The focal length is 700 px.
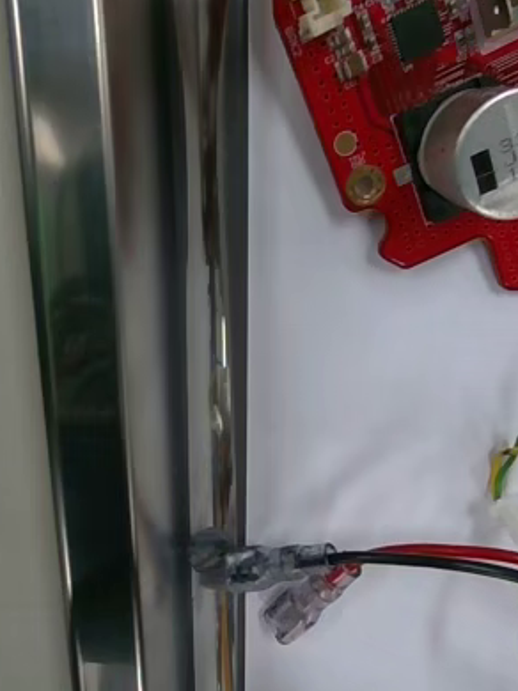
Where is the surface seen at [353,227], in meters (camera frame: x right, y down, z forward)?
(0.015, -0.018, 0.115)

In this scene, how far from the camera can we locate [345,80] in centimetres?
10.2

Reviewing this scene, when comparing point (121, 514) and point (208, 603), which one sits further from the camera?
point (208, 603)

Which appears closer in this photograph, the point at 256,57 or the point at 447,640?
the point at 256,57

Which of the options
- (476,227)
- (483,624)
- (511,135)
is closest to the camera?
(511,135)

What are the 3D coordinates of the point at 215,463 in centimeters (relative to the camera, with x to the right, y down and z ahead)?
(-0.8, 2.1, 12.1)

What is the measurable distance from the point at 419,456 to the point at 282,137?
0.06 meters

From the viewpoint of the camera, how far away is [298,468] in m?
0.12

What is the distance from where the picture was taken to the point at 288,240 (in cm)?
11.4

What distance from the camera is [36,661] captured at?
131mm

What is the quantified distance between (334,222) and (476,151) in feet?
0.09

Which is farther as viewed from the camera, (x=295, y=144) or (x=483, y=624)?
(x=483, y=624)

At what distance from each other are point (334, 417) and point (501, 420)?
0.03 meters

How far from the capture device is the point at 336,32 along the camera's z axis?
100 millimetres

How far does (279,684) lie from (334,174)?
9.6cm

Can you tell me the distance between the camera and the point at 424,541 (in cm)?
12.9

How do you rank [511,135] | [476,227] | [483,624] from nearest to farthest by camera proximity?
[511,135] < [476,227] < [483,624]

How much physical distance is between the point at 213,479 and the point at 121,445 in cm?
3.4

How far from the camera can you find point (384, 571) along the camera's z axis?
0.425ft

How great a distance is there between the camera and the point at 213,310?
0.11 metres

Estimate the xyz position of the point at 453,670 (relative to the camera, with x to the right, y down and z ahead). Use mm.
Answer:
(38, 64, 136)

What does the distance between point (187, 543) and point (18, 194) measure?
0.06 meters

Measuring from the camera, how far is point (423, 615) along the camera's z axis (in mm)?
132
